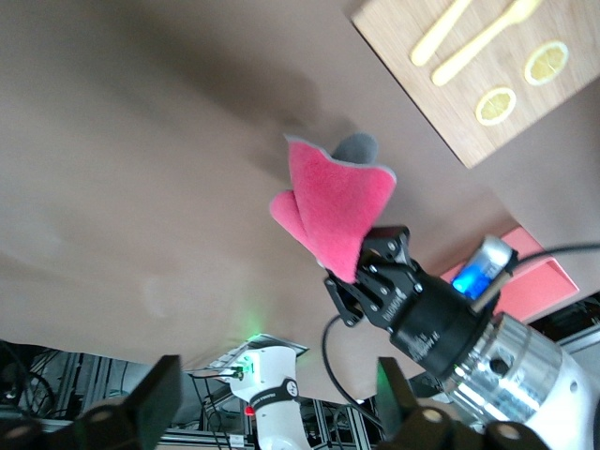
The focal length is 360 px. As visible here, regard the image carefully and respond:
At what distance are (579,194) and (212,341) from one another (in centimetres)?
90.5

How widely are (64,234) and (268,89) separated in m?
0.403

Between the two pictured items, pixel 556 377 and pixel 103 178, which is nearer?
pixel 556 377

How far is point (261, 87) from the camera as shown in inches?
18.29

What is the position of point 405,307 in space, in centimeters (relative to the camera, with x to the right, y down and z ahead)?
(9.4, 7.1, 33.2)

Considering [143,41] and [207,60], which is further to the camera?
[207,60]

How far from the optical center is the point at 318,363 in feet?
3.766

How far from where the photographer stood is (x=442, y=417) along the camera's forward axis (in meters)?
0.107

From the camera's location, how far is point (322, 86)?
0.480 metres

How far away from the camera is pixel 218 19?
0.400 m

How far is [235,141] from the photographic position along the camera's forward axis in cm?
51.4

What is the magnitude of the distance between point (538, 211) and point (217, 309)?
736 mm

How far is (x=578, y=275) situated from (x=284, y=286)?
34.61 inches

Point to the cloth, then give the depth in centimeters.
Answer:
[337, 202], 32.4 centimeters

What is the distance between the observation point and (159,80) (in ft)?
1.426

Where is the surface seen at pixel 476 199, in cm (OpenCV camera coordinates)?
(34.1, -5.8, 70.9)

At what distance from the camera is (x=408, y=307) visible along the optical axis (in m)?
0.331

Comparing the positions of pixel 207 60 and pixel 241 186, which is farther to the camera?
pixel 241 186
